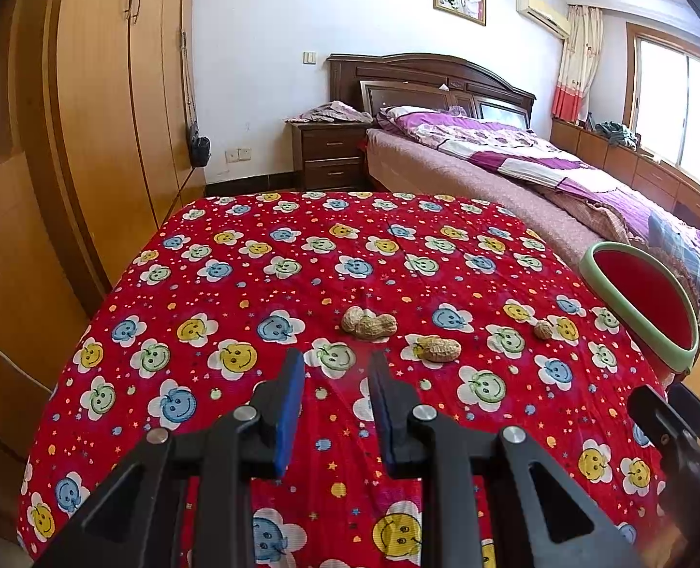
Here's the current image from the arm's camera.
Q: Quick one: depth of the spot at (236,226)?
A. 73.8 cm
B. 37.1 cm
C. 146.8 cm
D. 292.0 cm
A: B.
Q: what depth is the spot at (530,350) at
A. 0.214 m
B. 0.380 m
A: A.
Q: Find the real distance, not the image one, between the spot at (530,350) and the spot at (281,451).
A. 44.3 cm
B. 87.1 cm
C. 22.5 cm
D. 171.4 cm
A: C.
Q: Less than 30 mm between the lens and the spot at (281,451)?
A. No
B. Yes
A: A.
